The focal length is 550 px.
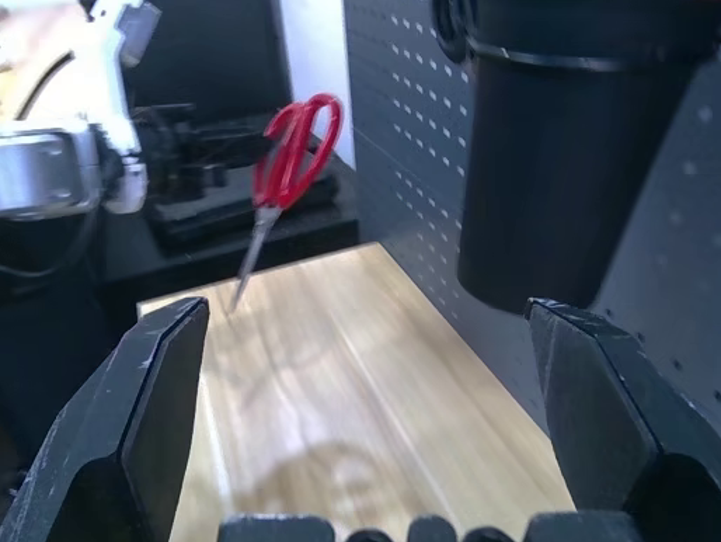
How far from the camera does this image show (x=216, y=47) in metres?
1.413

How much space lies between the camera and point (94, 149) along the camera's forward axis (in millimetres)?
314

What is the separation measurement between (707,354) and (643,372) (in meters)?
0.218

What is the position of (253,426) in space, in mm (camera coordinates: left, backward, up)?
(87, -443, -125)

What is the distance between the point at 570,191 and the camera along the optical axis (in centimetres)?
19.7

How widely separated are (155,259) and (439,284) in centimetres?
54.0

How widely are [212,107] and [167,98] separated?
0.116 metres

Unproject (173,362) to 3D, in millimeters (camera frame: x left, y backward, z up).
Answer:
(34, -100, -17)

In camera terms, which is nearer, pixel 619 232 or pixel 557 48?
pixel 557 48

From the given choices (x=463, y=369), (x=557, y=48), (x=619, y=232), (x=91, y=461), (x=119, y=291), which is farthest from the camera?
(x=119, y=291)

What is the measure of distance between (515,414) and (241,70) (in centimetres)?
127.1

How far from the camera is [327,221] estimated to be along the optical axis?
98.1 cm

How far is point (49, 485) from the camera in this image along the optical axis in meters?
0.070

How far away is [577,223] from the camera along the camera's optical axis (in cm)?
20.4

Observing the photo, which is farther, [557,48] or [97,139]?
[97,139]

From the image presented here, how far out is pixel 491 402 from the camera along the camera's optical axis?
457 mm

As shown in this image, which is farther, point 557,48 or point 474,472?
point 474,472

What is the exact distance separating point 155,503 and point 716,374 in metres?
0.274

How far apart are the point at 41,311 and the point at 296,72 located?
0.843 meters

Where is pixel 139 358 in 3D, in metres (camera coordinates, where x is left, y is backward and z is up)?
(0.038, -0.093, -0.015)

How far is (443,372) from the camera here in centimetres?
48.9

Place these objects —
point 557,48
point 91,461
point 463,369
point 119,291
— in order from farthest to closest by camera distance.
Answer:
point 119,291 → point 463,369 → point 557,48 → point 91,461

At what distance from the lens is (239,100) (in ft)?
4.857
